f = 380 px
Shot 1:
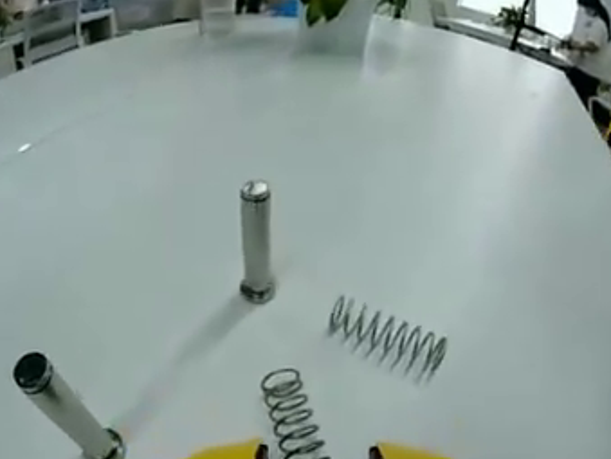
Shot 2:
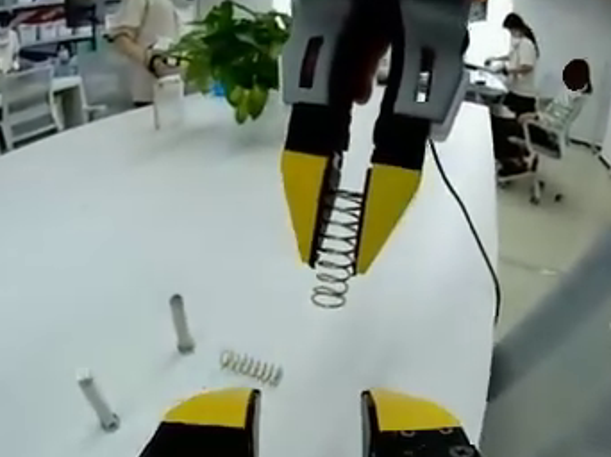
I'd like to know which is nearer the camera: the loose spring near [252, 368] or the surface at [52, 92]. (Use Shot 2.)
The loose spring near [252, 368] and the surface at [52, 92] differ in depth, and the closer of them is the loose spring near [252, 368].

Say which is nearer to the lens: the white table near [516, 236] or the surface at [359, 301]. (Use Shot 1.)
Looking at the white table near [516, 236] and the surface at [359, 301], the camera sits closer to the surface at [359, 301].

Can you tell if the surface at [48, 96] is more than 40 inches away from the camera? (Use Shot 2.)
Yes.

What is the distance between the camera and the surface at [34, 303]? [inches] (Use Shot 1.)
The distance between the lens and the surface at [34, 303] is 6.4 inches.

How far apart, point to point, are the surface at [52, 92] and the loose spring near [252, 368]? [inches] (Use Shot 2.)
The vector from the surface at [52, 92] to the loose spring near [252, 368] has a length of 122.6 inches.

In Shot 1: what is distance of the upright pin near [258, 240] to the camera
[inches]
Seen from the camera, the upright pin near [258, 240] lies at a depth of 6.2 inches.

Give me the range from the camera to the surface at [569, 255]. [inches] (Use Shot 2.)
From where the picture was taken, the surface at [569, 255] is about 74.2 inches away.

